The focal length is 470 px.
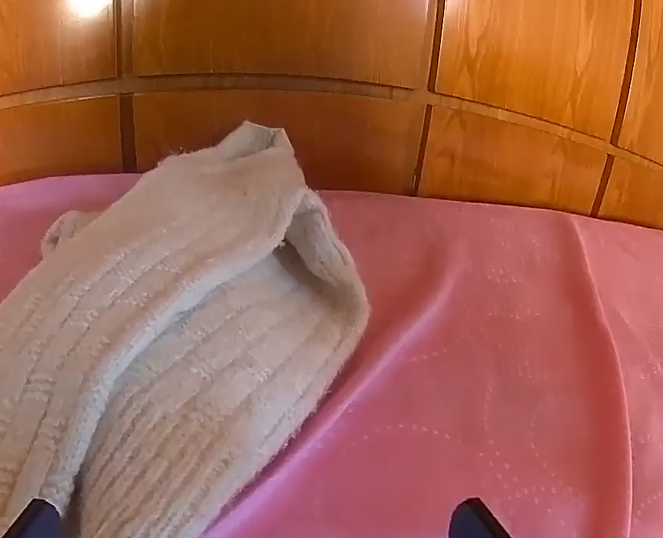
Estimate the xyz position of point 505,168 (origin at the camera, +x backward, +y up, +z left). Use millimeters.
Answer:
(-677, 161, -265)

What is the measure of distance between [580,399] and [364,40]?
48.8 cm

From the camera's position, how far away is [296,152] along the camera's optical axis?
62.8 cm

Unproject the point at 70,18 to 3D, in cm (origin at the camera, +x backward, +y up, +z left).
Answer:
(-46.0, 33.1, 29.3)

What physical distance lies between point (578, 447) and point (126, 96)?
23.46 inches

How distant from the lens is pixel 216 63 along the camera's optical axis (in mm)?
544

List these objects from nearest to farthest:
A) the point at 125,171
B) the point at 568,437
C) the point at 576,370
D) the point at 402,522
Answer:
the point at 402,522 → the point at 568,437 → the point at 576,370 → the point at 125,171

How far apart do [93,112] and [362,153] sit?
1.179ft

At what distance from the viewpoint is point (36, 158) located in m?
0.528

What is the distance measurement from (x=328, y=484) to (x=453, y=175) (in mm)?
542

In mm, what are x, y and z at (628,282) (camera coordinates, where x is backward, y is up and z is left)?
(-516, 6, -378)

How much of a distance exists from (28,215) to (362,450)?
1.542 ft

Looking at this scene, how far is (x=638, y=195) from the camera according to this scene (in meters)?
0.734

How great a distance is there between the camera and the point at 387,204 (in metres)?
0.594

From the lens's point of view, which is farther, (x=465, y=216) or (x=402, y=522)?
(x=465, y=216)

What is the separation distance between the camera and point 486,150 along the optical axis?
66.0 centimetres

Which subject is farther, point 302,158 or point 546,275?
point 302,158

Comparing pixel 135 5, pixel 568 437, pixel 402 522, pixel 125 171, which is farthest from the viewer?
pixel 125 171

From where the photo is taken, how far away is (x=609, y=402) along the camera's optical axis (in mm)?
320

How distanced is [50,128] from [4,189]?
0.342ft

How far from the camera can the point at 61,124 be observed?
0.520 m

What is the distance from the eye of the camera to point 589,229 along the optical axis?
0.643 meters

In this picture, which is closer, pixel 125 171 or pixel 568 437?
pixel 568 437
